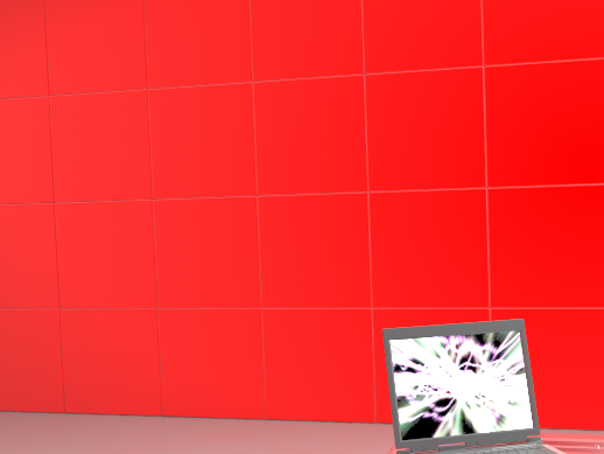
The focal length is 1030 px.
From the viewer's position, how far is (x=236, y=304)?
15.2ft

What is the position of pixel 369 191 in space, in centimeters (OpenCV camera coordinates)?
(29, -15, 444)

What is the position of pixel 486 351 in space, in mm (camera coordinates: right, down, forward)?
(414, 280, 2322)

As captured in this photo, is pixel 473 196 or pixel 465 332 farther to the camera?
pixel 473 196

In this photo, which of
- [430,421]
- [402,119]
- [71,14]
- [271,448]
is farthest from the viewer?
[71,14]

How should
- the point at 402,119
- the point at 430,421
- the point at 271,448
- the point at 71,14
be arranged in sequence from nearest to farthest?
the point at 430,421 → the point at 271,448 → the point at 402,119 → the point at 71,14

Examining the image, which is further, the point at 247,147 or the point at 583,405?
the point at 247,147

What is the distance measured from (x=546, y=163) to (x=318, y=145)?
0.96 metres

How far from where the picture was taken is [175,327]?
15.4 ft

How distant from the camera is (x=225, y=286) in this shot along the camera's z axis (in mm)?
4625

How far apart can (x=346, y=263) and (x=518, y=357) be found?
2.16 meters

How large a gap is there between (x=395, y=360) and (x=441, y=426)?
17 cm

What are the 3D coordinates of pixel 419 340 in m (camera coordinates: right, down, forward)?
(0.26, 0.25, 2.29)

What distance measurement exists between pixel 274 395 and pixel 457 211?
115cm

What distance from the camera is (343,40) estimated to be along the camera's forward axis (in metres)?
4.43

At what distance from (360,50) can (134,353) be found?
1.72m

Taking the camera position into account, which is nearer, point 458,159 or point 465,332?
point 465,332

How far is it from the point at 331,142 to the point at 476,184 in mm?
643

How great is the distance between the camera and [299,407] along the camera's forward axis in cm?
456

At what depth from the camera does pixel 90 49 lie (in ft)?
15.6

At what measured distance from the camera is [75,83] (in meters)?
4.77

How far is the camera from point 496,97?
427 centimetres

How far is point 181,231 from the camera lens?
15.3 ft
